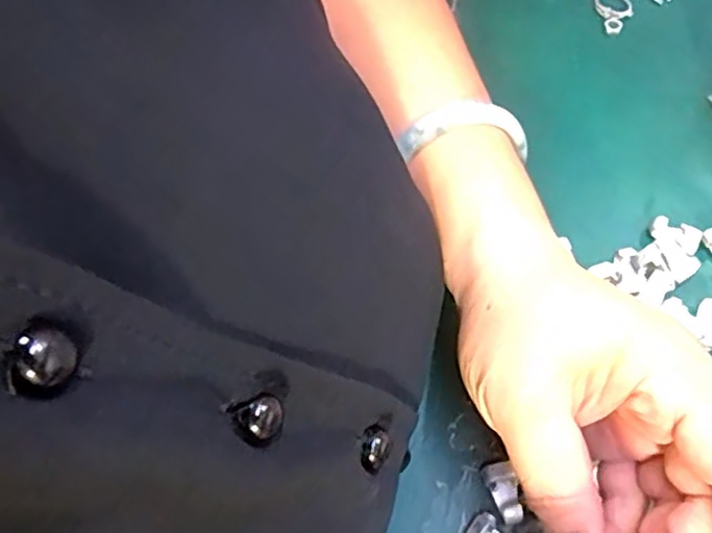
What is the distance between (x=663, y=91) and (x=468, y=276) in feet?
0.687

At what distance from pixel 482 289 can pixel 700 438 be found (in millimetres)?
79

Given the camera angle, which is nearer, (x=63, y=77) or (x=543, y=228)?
(x=63, y=77)

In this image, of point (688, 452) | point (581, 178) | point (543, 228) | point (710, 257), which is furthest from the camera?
point (581, 178)

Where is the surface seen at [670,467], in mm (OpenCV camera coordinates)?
(95, 60, 189)

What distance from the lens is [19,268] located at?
4.58 inches

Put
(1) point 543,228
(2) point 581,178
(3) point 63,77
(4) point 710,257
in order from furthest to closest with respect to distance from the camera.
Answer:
(2) point 581,178, (4) point 710,257, (1) point 543,228, (3) point 63,77

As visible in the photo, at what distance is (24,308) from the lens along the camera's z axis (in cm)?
11.7

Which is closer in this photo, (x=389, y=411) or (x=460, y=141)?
(x=389, y=411)

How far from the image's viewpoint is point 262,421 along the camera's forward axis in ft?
0.490

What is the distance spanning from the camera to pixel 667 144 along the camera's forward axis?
0.334 m

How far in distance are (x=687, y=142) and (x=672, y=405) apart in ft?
0.675

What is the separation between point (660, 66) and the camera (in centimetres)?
35.9

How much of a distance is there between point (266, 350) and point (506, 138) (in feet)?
0.486

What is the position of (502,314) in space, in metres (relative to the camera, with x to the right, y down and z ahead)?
(0.048, 0.015, 0.208)

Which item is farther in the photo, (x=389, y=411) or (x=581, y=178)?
(x=581, y=178)

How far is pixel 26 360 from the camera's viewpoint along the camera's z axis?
11.4cm

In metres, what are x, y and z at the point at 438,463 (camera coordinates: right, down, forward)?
(0.036, 0.081, 0.273)

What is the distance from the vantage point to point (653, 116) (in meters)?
0.345

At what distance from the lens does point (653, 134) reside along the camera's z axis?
338 millimetres

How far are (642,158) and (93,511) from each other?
30.3cm

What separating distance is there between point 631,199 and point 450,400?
0.457 ft

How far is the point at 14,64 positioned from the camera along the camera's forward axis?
131mm
